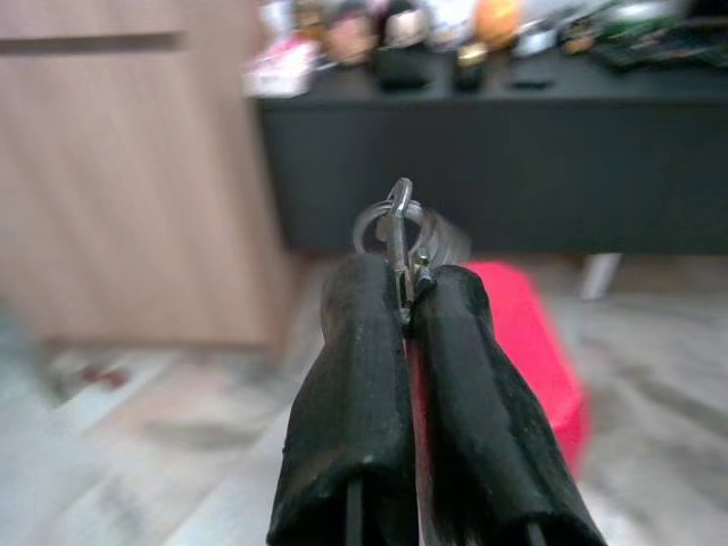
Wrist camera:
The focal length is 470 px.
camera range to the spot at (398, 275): 0.095 metres
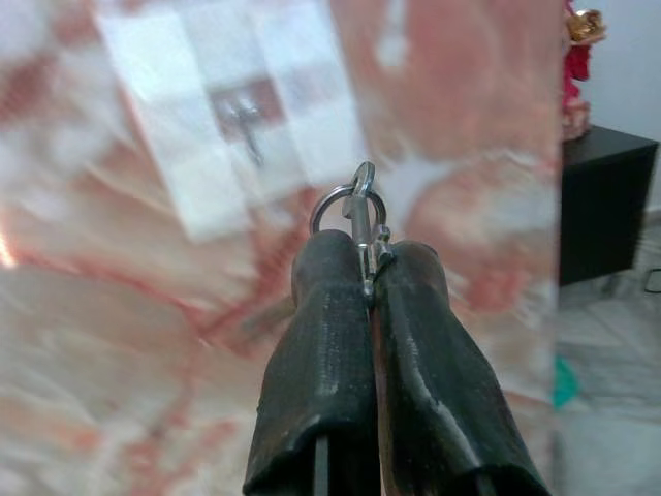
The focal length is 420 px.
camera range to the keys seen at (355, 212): 0.128 metres
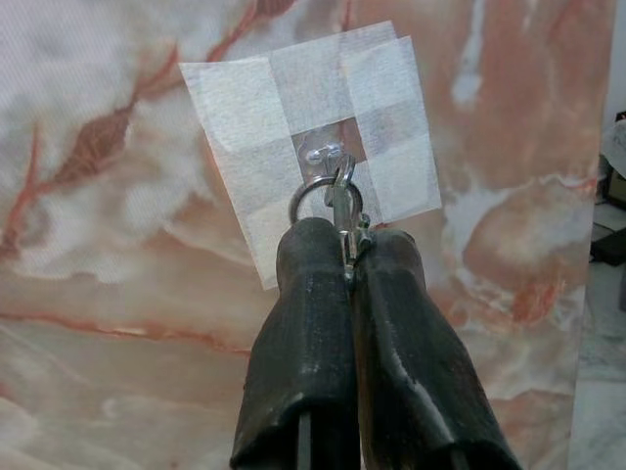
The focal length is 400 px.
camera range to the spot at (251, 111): 0.151 metres
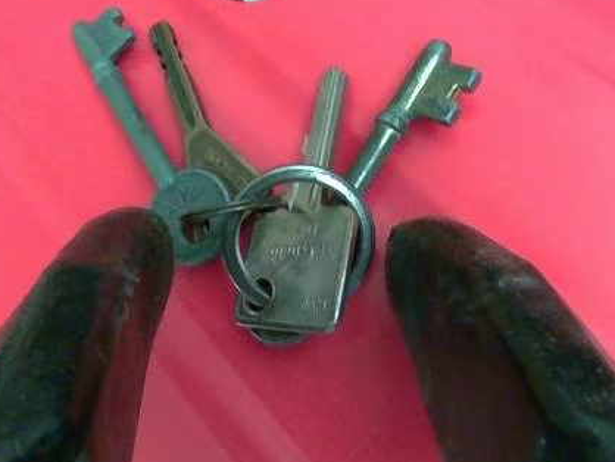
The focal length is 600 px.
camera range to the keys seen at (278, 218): 0.110 metres
